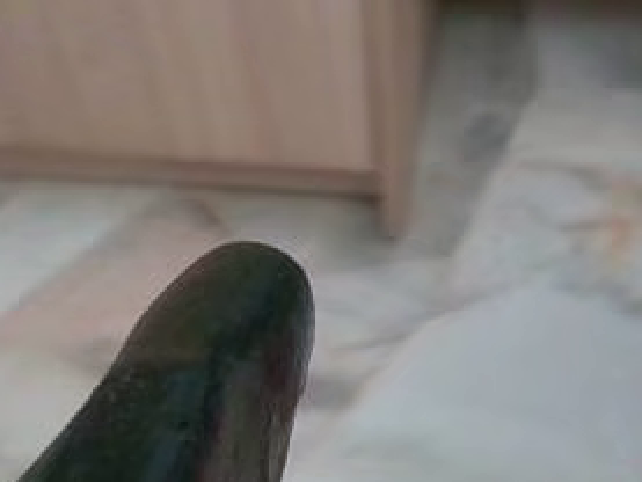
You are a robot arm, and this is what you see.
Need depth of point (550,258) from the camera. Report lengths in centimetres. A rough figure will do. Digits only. 91
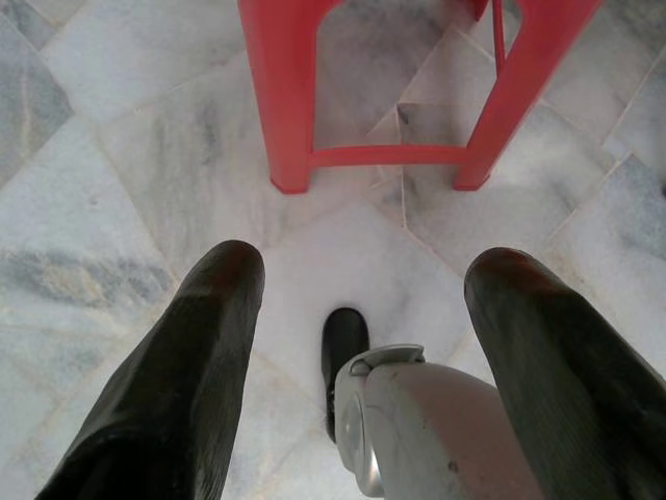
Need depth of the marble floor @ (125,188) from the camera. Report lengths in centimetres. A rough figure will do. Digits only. 68
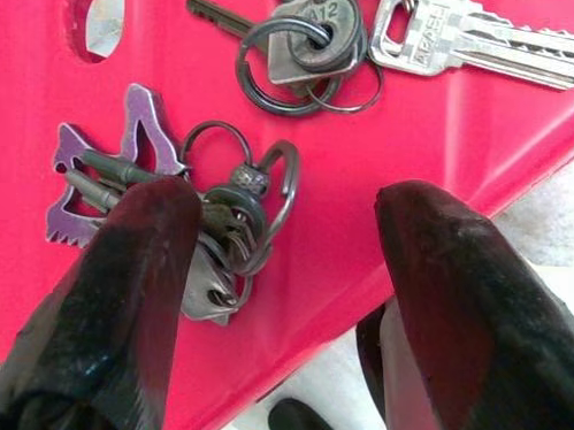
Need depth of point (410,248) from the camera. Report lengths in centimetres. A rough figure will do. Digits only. 8
